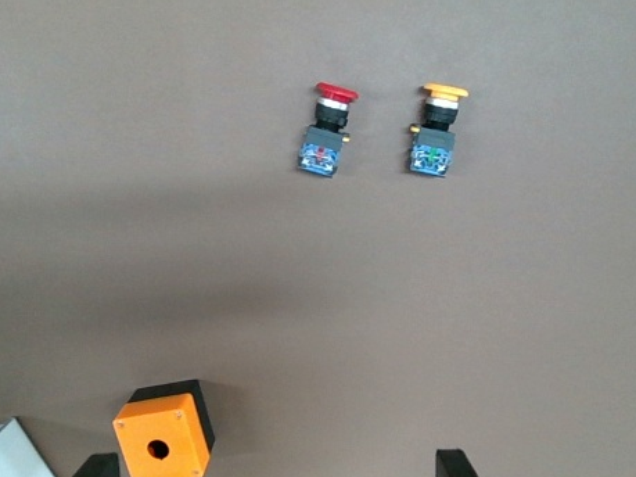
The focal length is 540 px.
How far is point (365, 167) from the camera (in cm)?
50.2
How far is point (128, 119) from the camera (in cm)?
49.8
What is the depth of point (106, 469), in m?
0.14
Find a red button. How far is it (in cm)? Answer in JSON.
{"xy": [327, 126], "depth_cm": 47.4}
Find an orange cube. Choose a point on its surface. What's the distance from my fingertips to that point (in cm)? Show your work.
Where the fingertips would meet: at (278, 460), depth ≈ 16.4 cm
Orange cube: at (160, 433), depth ≈ 51.3 cm
Ahead = object depth − fingertip depth = 51.3 − 16.4 = 34.9 cm
Right of the fingertips ≈ -13.6 cm
Down from the fingertips ≈ 10.1 cm
Straight-line distance = √(ahead² + right² + down²) = √(34.9² + (-13.6)² + 10.1²) = 38.8 cm
